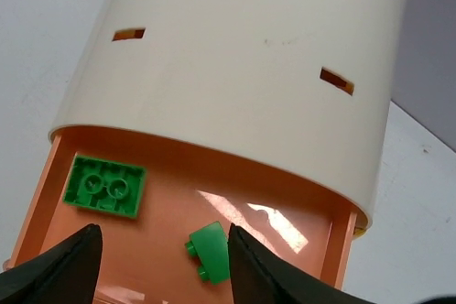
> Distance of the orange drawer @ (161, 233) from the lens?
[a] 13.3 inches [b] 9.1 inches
[b] 9.1 inches
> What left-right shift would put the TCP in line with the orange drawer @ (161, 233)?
left: 0.2 inches
